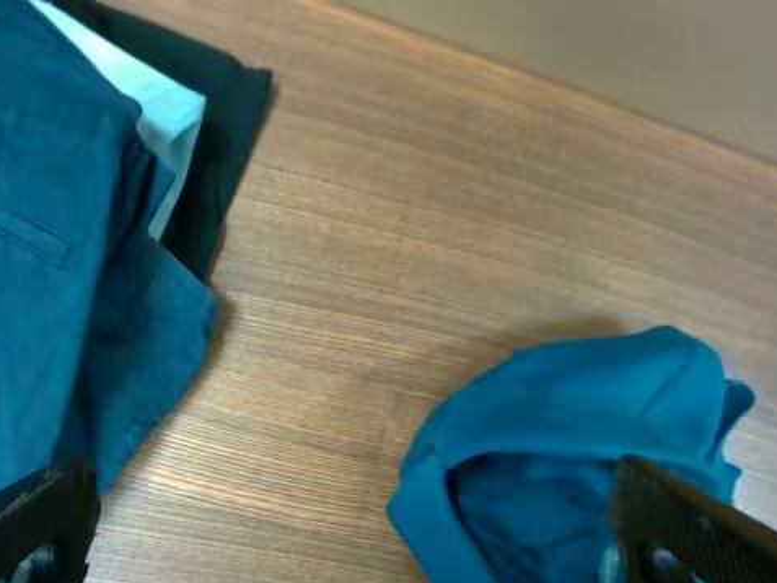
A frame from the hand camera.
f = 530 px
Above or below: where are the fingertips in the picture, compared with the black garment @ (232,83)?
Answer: below
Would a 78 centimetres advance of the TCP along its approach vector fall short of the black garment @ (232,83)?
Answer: no
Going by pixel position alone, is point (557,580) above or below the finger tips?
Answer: below
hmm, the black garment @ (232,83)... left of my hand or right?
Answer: left
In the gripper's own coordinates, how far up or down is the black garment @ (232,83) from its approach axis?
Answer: up 4.1 centimetres
